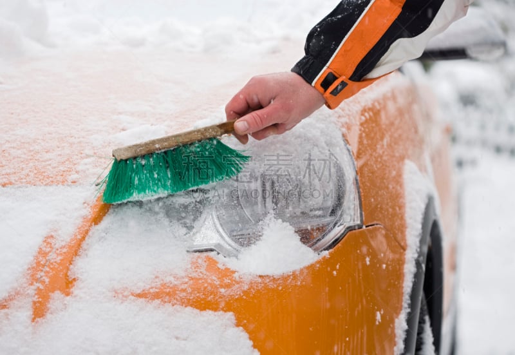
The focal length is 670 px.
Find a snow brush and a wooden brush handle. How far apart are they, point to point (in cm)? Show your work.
Snow brush: at (171, 165), depth: about 97.8 cm
Wooden brush handle: at (174, 141), depth: about 94.1 cm
Difference across the image: about 3.4 cm
Depth difference = 97.8 - 94.1 = 3.7 cm
Straight-line distance = sqrt(difference across the image^2 + depth difference^2) = sqrt(3.4^2 + 3.7^2) = 5.0 cm
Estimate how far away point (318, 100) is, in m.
1.018
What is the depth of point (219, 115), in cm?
102.3
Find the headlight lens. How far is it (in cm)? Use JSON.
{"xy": [279, 192], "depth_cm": 93.5}
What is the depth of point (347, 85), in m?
1.022
